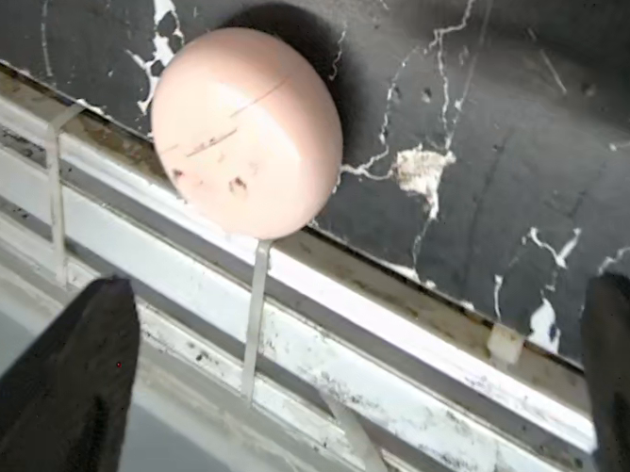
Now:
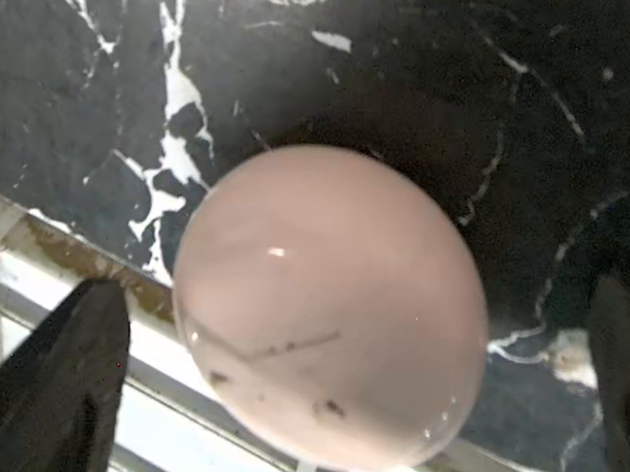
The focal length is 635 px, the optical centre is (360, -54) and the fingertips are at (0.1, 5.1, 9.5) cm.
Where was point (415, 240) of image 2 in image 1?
[283, 70]
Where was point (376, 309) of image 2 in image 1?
[259, 111]
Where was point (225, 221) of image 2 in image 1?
[175, 68]
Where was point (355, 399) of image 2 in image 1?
[251, 176]
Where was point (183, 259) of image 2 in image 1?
[155, 98]
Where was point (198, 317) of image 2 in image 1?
[163, 134]
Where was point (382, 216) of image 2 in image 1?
[265, 58]
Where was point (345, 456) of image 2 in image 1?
[251, 220]
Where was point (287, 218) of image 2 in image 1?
[208, 62]
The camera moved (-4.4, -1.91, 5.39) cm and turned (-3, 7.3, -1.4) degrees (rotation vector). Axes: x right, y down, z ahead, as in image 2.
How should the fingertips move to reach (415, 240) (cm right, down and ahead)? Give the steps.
Same point in image 1: (283, 70)
Lens distortion: small
Corrected for the turn = (283, 70) rotated by (3, -7.3, 1.4) degrees = (198, 35)
Parallax in x = 198 − 415 = -217 px
Pixels from centre = 198 − 360 = -162 px
Depth = (focal length × move right − pixels from centre × move ahead) / parallax = (635 × (-4.4) − (-162) × 5.39) / (-217) = (-2794 − (-873.18)) / (-217) = -1920.82 / (-217) = 8.9 cm
Right of the camera ≈ 0.8 cm
Down from the camera ≈ 3.8 cm
Offset = (right, down, depth) − fingertips = (0.8, 3.8, 8.9) − (0.1, 5.1, 9.5) = (0.7, -1.3, -0.6) cm
Between the fingers? maybe
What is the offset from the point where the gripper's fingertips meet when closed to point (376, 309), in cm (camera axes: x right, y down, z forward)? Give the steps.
Same point in image 1: (259, 111)
Lens distortion: small
Corrected for the turn = (259, 111) rotated by (3, -7.3, 1.4) degrees = (172, 77)
Parallax in y = 77 − 309 = -232 px
Pixels from centre = 77 − (-54) = 131 px
Depth = (focal length × move down − pixels from centre × move ahead) / parallax = (635 × (-1.91) − 131 × 5.39) / (-232) = (-1212.85 − 706.09) / (-232) = -1918.94 / (-232) = 8.3 cm
Right of the camera ≈ 0.2 cm
Down from the camera ≈ 4.4 cm
Offset = (right, down, depth) − fingertips = (0.2, 4.4, 8.3) − (0.1, 5.1, 9.5) = (0.1, -0.7, -1.2) cm
Between the fingers? maybe
